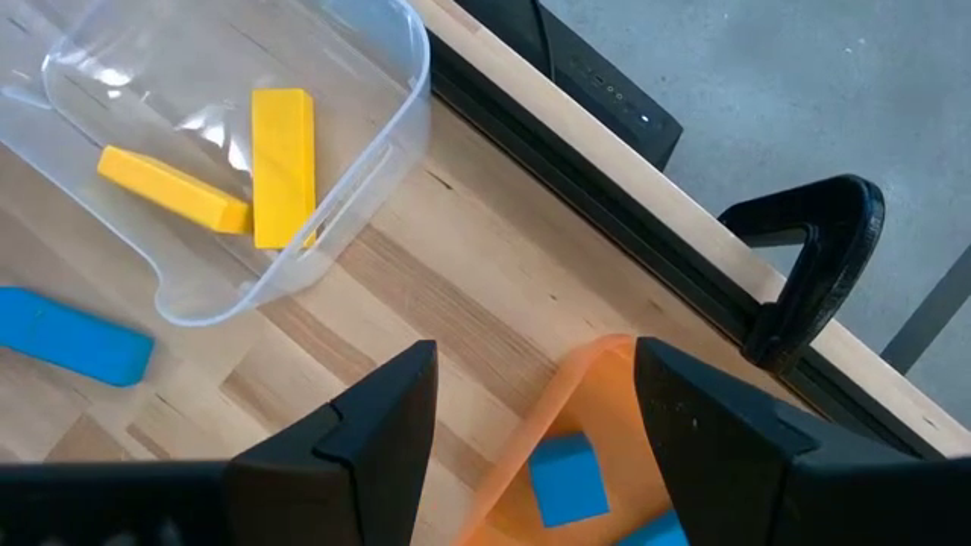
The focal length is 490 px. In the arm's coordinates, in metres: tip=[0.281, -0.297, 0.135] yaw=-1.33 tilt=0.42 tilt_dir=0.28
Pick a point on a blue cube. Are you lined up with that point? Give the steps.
Blue cube: at (565, 469)
Where the gripper would land: (522, 327)
Error right in the picture ≈ 0.018 m
Error up in the picture ≈ -0.062 m
Picture right, in the arm's axes = (cos(yaw), sin(yaw)) = (cos(-1.33), sin(-1.33)) = (0.238, -0.971)
Picture up, in the arm's axes = (-sin(yaw), cos(yaw)) = (0.971, 0.238)
Move = error right * picture right + error up * picture up = 0.018 * (0.238, -0.971) + (-0.062) * (0.971, 0.238) = (-0.056, -0.032) m
Goal = tip + move = (0.281, -0.297) + (-0.056, -0.032) = (0.225, -0.329) m
Length of the move = sqrt((-0.056)^2 + (-0.032)^2) = 0.064 m
Lined up (within 0.02 m)? 0.064 >= 0.02, so no
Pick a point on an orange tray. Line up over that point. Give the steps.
Orange tray: at (587, 402)
Where the gripper would land: (522, 327)
Error right in the picture ≈ 0.033 m
Error up in the picture ≈ -0.038 m
Picture right, in the arm's axes = (cos(yaw), sin(yaw)) = (cos(-1.33), sin(-1.33)) = (0.238, -0.971)
Picture up, in the arm's axes = (-sin(yaw), cos(yaw)) = (0.971, 0.238)
Move = error right * picture right + error up * picture up = 0.033 * (0.238, -0.971) + (-0.038) * (0.971, 0.238) = (-0.029, -0.041) m
Goal = tip + move = (0.281, -0.297) + (-0.029, -0.041) = (0.252, -0.338) m
Length of the move = sqrt((-0.029)^2 + (-0.041)^2) = 0.050 m
Already lined up (within 0.02 m)? 0.050 >= 0.02, so no
